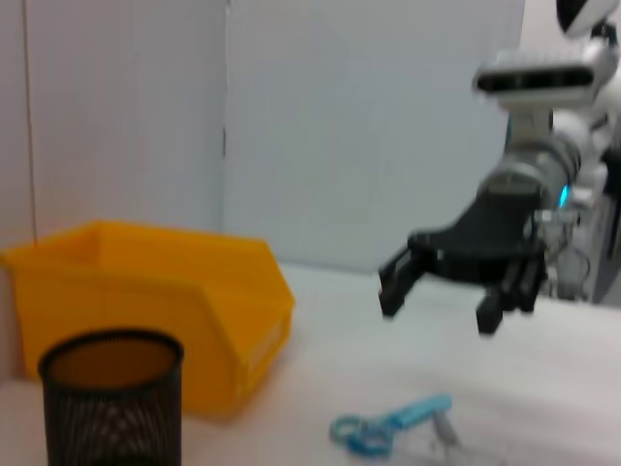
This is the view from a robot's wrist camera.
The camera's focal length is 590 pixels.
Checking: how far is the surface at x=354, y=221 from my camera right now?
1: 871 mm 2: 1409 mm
1
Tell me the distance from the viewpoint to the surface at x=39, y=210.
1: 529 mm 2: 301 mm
1
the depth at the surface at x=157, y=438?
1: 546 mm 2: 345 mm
2
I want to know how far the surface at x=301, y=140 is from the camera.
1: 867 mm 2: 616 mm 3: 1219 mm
1
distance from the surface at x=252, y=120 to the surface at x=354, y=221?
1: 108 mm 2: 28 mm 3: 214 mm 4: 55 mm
3
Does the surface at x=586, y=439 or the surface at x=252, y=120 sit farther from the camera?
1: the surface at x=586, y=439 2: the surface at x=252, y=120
2
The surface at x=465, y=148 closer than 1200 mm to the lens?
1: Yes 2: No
1
